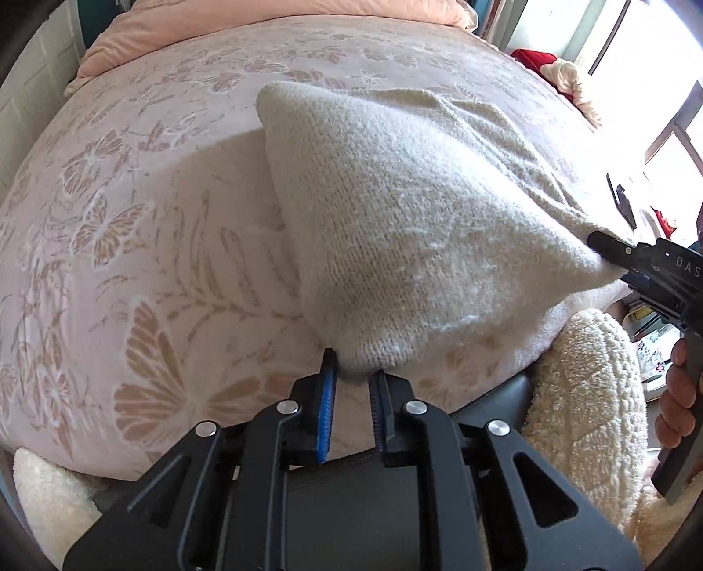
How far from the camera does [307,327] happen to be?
0.166m

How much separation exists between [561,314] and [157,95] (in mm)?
640

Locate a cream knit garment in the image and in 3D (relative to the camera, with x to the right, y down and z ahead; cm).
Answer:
[418, 220], at (3.0, -2.9, 11.5)

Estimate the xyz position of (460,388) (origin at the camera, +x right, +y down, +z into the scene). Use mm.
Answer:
(81, 76, 178)

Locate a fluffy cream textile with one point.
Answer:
[584,395]

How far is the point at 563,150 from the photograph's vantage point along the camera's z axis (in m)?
0.356

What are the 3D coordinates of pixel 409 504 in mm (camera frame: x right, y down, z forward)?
(43, 161, 148)

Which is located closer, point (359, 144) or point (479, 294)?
point (479, 294)

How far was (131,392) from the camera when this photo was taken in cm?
12.9

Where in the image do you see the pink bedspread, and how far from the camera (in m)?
(131,220), 0.181 m

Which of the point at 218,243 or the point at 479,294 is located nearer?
the point at 479,294

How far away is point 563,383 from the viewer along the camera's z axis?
0.172 m

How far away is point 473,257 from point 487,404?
141mm

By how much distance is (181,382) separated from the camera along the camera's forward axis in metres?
0.140

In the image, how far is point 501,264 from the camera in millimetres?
121

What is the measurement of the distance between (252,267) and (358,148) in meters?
0.103

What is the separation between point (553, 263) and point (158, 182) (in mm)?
324

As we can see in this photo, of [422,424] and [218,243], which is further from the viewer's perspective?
[218,243]

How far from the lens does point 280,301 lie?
0.558 feet

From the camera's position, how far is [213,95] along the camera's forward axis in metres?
0.273
